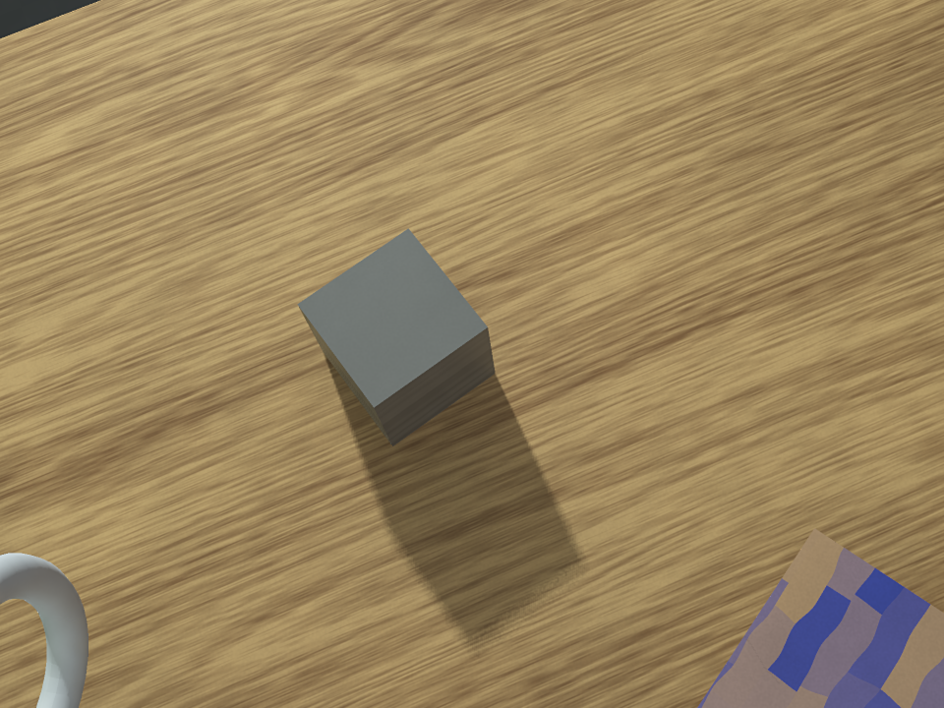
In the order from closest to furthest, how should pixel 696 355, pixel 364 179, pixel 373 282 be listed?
pixel 373 282
pixel 696 355
pixel 364 179

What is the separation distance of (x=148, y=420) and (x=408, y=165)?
4.31 inches

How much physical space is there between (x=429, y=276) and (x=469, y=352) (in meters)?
0.023

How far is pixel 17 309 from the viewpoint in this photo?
364 mm

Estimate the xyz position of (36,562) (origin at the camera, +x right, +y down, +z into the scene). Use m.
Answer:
(-0.097, 0.047, 0.268)

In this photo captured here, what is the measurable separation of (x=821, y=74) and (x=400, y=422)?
0.171 m

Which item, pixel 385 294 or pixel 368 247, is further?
pixel 368 247

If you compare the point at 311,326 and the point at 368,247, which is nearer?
the point at 311,326

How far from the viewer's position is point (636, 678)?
0.314 m

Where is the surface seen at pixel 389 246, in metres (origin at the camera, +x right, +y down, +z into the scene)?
(-0.022, -0.029, 0.322)

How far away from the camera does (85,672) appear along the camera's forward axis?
0.979 feet

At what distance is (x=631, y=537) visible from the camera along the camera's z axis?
0.327 meters

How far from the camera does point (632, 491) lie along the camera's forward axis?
331 millimetres

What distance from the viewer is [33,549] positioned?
0.338 metres

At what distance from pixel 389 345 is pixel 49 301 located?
11.9 cm

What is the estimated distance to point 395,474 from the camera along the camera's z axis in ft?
1.107

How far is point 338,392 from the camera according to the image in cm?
34.7

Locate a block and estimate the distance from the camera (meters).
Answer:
(400,336), 0.313 meters
